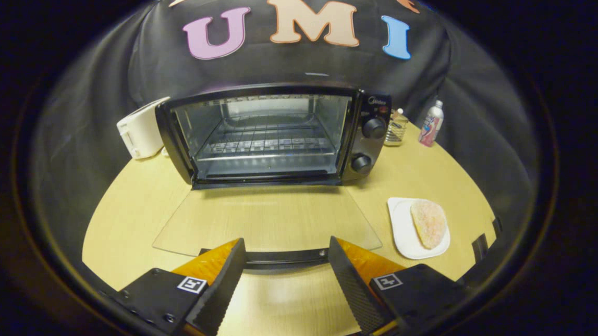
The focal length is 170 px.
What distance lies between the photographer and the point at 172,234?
214 millimetres

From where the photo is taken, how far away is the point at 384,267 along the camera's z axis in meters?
0.081

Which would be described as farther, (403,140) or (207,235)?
(403,140)

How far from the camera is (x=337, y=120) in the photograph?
10.78 inches

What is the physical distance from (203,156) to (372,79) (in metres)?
0.729

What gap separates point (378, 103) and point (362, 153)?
99mm

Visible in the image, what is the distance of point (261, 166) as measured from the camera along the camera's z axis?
311mm

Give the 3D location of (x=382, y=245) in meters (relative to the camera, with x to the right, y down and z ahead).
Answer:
(0.136, 0.138, 0.221)

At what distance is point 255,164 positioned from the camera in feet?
1.016

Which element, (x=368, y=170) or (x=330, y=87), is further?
(x=368, y=170)

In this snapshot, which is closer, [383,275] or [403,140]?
[383,275]

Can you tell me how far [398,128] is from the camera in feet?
1.400

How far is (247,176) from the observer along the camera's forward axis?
29.5 cm

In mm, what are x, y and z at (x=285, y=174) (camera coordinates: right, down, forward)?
(-24, 13, 300)

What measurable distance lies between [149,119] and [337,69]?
698 mm

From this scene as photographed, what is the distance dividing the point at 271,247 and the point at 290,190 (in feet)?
0.411

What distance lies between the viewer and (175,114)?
186 millimetres
